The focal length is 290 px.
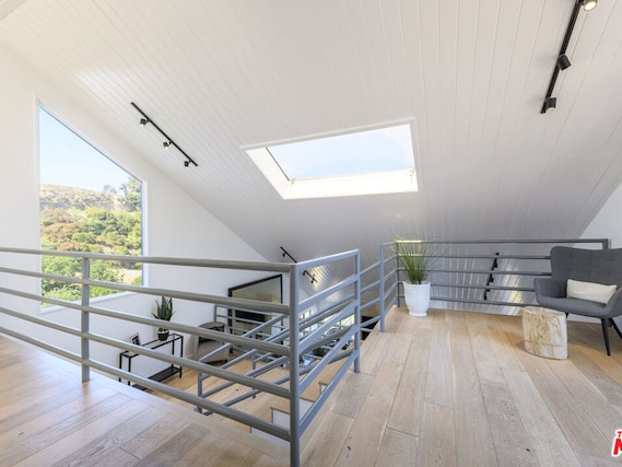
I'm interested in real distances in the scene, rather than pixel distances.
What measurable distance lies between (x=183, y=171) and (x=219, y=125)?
133 cm

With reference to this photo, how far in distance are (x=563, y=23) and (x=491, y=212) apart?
226cm

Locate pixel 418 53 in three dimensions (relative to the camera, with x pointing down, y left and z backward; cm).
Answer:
(-130, -77, -206)

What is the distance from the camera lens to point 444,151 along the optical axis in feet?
9.40

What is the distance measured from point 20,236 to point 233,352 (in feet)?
11.8

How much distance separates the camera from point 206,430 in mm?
1407

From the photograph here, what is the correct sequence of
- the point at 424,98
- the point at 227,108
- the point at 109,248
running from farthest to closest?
the point at 109,248
the point at 227,108
the point at 424,98

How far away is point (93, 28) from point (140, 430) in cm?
307

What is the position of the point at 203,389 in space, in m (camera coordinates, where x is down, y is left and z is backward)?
(2.12, 1.45, -3.93)

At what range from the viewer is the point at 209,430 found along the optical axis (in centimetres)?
141

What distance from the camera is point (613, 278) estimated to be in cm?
250

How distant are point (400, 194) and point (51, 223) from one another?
13.2ft

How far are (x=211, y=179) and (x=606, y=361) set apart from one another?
4506 mm

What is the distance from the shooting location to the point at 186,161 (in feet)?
12.6

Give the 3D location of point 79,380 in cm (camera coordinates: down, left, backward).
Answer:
(96, 152, -191)

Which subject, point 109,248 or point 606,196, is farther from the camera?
point 109,248

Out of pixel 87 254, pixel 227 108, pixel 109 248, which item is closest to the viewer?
pixel 87 254

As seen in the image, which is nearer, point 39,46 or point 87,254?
point 87,254

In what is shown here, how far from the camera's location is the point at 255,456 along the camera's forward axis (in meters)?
1.24

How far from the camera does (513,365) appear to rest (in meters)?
2.09

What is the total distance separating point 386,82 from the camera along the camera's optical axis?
2.31m

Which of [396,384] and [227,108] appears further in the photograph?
[227,108]

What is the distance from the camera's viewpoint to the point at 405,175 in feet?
12.1
